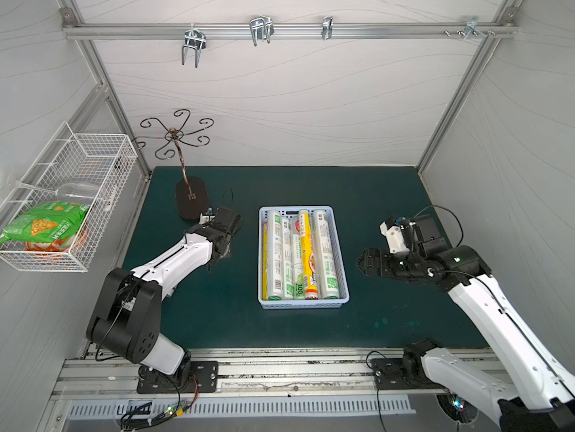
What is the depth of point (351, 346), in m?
0.799
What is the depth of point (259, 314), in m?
0.854
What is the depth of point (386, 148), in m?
1.197
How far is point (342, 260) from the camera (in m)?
0.876
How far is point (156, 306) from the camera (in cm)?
44.8
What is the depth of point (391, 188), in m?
1.169
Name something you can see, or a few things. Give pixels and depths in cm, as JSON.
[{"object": "yellow wrap roll right of group", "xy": [264, 224], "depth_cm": 101.9}, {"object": "white green grape wrap roll", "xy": [288, 225], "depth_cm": 100.8}]
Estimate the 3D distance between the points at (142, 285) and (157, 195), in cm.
74.0
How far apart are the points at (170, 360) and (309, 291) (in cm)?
39.1
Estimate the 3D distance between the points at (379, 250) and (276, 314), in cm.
37.4
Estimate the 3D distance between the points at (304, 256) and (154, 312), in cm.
53.4
